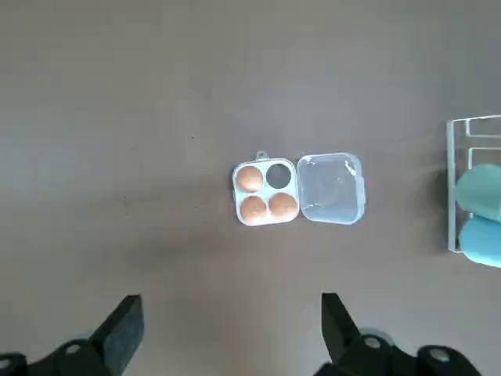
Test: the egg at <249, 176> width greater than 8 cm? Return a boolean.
false
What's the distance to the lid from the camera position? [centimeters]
47.7 cm
